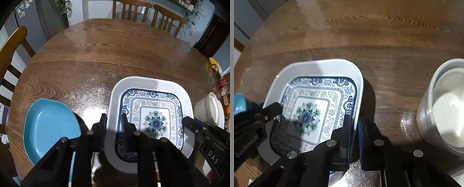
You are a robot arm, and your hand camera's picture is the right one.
- viewer distance to the point at (x=440, y=58): 150 mm.
- viewer distance to the deep white bowl at (x=461, y=105): 114 mm.
- viewer distance to the point at (x=415, y=125): 133 mm.
- viewer distance to the point at (x=454, y=78): 92 mm.
- viewer distance to the point at (x=397, y=10): 202 mm.
- viewer distance to the point at (x=433, y=125): 77 mm.
- front-most of the point at (x=328, y=11), the point at (x=280, y=174): The point at (x=280, y=174).
